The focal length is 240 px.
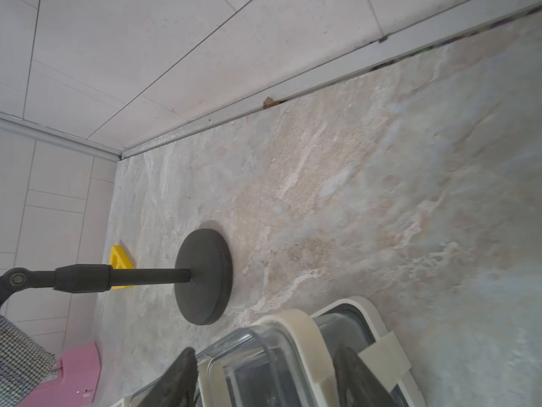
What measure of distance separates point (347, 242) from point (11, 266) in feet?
2.657

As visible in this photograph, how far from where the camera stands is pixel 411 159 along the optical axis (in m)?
0.177

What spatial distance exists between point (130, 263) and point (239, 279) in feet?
1.148

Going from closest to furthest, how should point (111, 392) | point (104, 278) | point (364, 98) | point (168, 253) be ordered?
point (364, 98) < point (104, 278) < point (168, 253) < point (111, 392)

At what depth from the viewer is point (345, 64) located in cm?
22.8

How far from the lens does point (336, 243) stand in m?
0.203

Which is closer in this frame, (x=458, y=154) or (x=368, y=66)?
(x=458, y=154)

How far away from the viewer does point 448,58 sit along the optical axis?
17.5 centimetres

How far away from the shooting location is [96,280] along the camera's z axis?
230 millimetres

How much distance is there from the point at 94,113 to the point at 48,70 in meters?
0.130

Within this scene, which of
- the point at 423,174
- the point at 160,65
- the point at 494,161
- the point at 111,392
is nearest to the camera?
the point at 494,161

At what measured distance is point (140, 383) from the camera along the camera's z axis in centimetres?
39.2

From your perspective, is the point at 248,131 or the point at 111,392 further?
the point at 111,392

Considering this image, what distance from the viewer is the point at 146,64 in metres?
0.312

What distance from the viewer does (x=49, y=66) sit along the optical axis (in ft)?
1.106

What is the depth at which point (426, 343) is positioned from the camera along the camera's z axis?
150 millimetres

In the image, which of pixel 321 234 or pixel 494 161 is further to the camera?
pixel 321 234

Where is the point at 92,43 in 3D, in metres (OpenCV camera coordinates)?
(-0.206, -0.171, 0.286)

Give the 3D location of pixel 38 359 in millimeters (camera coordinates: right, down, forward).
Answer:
(-199, 124, 193)

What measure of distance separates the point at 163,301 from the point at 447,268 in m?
0.384

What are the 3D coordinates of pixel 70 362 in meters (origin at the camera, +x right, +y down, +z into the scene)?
(-0.464, 0.342, 0.524)

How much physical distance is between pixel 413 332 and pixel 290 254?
0.370ft
